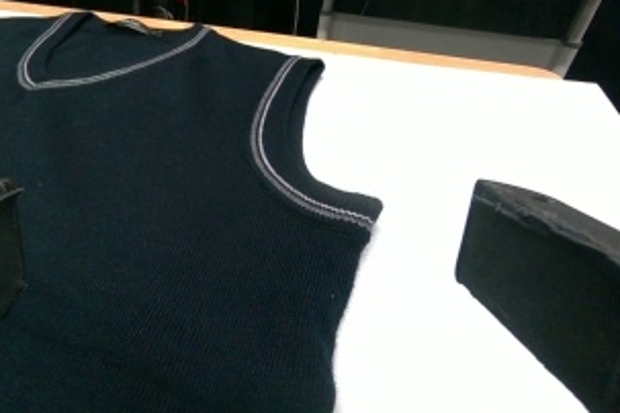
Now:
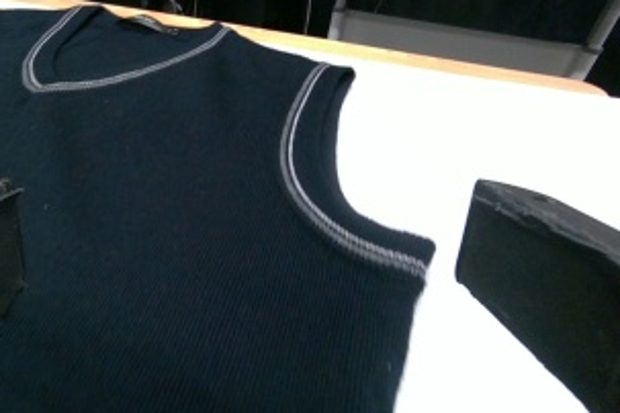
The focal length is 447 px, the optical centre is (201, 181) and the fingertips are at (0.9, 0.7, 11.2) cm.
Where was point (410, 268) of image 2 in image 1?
[357, 222]
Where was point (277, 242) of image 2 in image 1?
[244, 206]
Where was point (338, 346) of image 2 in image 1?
[291, 283]
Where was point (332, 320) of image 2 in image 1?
[287, 264]
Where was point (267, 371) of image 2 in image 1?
[229, 304]
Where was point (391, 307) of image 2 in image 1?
[339, 252]
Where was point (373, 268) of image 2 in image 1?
[325, 222]
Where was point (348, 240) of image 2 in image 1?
[306, 202]
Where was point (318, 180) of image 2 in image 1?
[283, 155]
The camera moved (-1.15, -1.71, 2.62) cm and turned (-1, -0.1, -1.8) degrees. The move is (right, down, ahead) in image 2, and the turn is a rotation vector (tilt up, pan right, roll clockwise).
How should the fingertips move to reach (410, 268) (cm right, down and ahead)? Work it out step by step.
Same point in image 1: (357, 222)
Lens distortion: small
Without the rotation = (357, 222) rotated by (1, 0.1, 1.8) degrees = (356, 219)
Disparity in x = 356 - 410 = -54 px
Pixels from centre = 356 - 201 = 155 px
Depth = (focal length * move right - pixels from centre * move ahead) / disparity = (447 * (-1.15) - 155 * 2.62) / (-54) = (-514.05 - 406.1) / (-54) = -920.15 / (-54) = 17.0 cm
Right of the camera = (x - centre x) * depth / focal length = (410 - 201) * 17.0 / 447 = 7.9 cm
Down from the camera = (y - centre y) * depth / focal length = (268 - 181) * 17.0 / 447 = 3.3 cm
Offset = (right, down, depth) - fingertips = (7.9, 3.3, 17.0) - (0.9, 0.7, 11.2) = (7.0, 2.6, 5.8) cm
Between the fingers? no
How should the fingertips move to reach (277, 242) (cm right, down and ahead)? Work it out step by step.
Same point in image 1: (244, 206)
Lens distortion: small
Without the rotation = (244, 206) rotated by (1, 0.1, 1.8) degrees = (244, 200)
Disparity in y = 200 - 242 = -42 px
Pixels from centre = 200 - 181 = 19 px
Depth = (focal length * move down - pixels from centre * move ahead) / disparity = (447 * (-1.71) - 19 * 2.62) / (-42) = (-764.37 - 49.78) / (-42) = -814.15 / (-42) = 19.4 cm
Right of the camera = (x - centre x) * depth / focal length = (277 - 201) * 19.4 / 447 = 3.3 cm
Down from the camera = (y - centre y) * depth / focal length = (242 - 181) * 19.4 / 447 = 2.6 cm
Offset = (right, down, depth) - fingertips = (3.3, 2.6, 19.4) - (0.9, 0.7, 11.2) = (2.4, 1.9, 8.2) cm
Between the fingers? no
